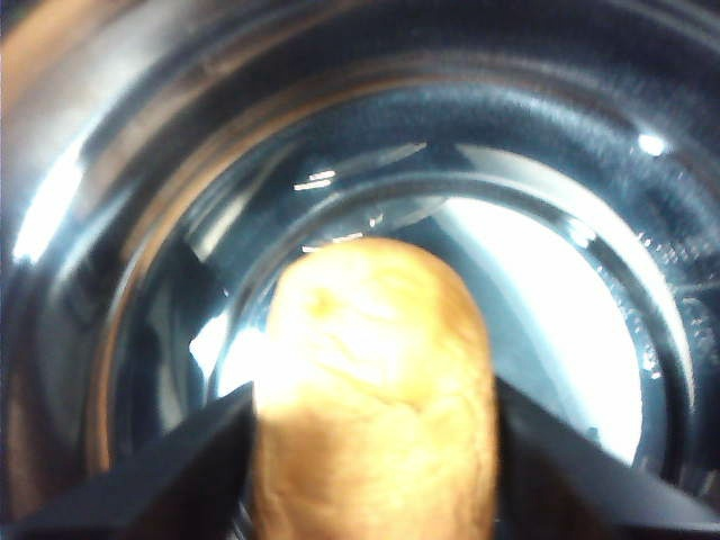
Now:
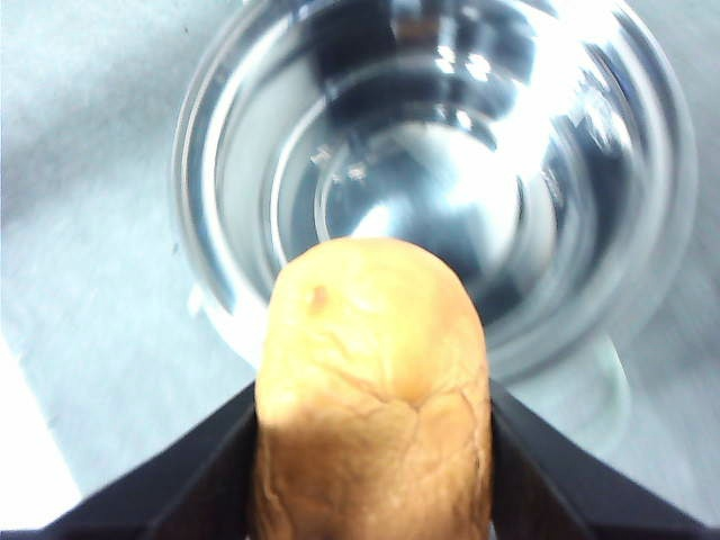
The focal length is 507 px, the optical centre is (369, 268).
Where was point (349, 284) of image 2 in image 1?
moved
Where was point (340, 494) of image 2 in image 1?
moved
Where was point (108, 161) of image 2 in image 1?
out of view
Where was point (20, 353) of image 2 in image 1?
out of view
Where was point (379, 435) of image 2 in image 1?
moved
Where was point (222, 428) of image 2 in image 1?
on the gripper
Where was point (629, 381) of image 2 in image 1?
out of view
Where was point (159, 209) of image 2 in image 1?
out of view
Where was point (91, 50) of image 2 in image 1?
out of view
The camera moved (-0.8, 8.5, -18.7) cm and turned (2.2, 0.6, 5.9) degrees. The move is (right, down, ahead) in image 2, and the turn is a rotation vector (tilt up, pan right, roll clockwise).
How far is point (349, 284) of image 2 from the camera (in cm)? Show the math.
Match in image 1: it moved, so can't triangulate
Depth ~ 9.6 cm
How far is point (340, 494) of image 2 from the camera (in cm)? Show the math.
Match in image 1: it moved, so can't triangulate
Depth ~ 8.4 cm
